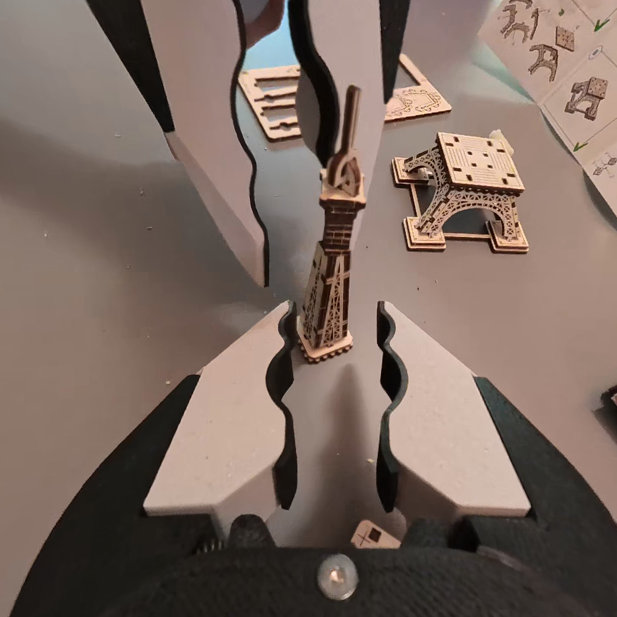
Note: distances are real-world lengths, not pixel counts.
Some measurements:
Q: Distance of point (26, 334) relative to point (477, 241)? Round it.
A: In the real scene, point (477, 241) and point (26, 334) are separated by 26 cm, point to point.
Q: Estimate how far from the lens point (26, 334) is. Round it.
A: From the lens, point (26, 334) is about 18 cm away.
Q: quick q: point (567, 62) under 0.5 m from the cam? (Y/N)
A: Y
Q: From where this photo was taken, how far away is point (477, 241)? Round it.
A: Seen from the camera, point (477, 241) lies at a depth of 23 cm.
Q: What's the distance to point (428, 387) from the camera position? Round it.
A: From the lens, point (428, 387) is about 9 cm away.
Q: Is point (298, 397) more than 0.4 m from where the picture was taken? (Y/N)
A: N
